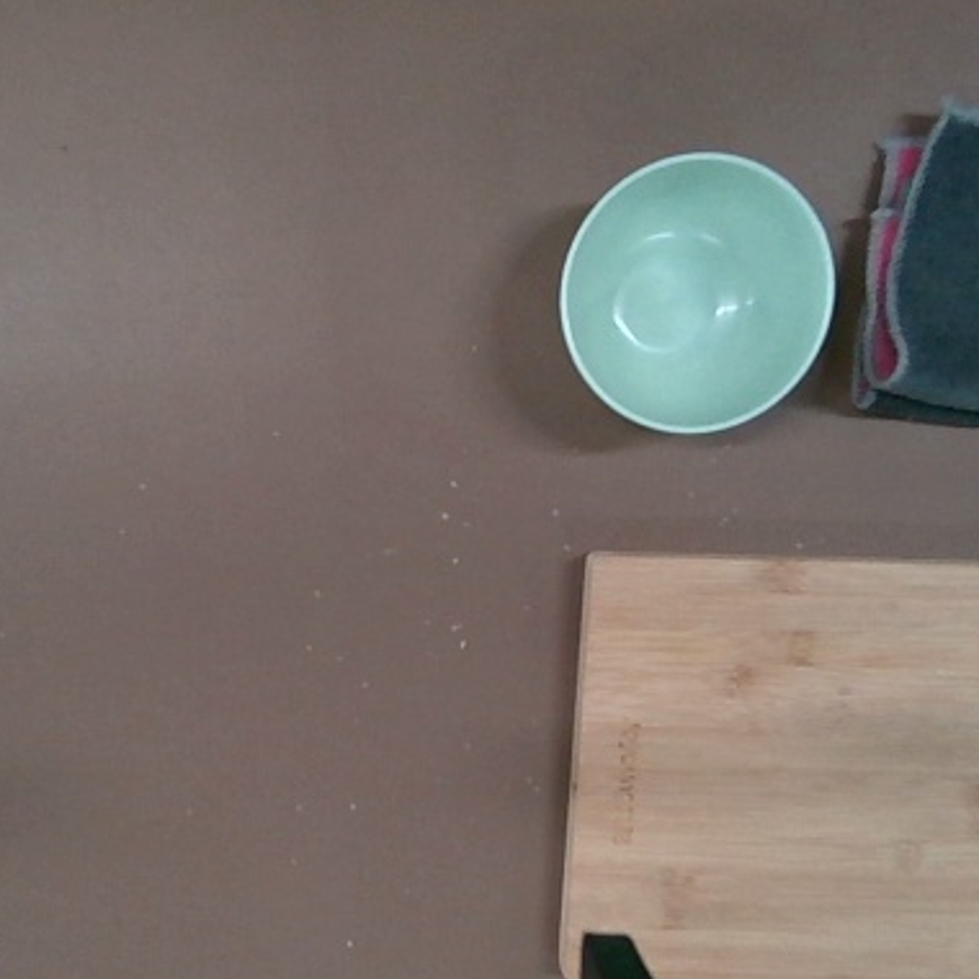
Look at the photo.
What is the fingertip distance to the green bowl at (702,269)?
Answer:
I estimate 41.5 centimetres.
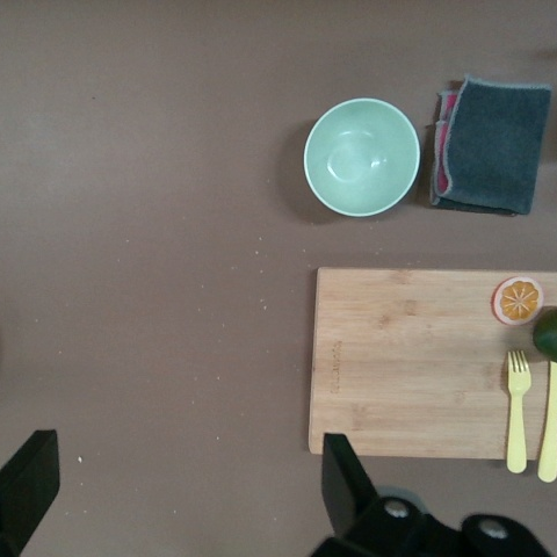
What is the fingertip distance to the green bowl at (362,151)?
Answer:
I estimate 43.2 centimetres.
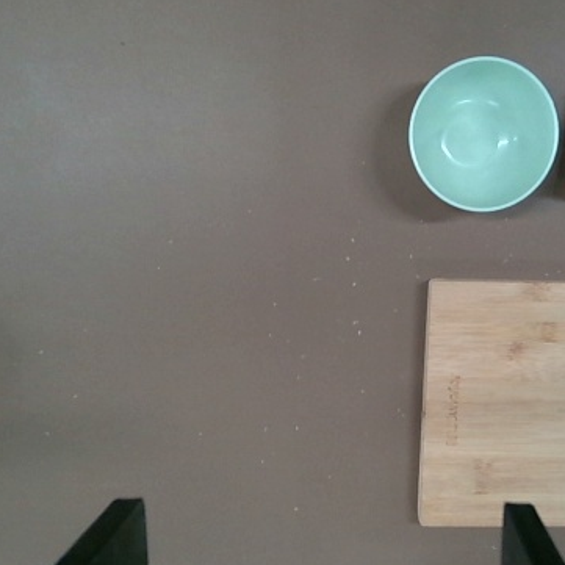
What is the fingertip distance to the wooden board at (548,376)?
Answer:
I estimate 43.3 centimetres.
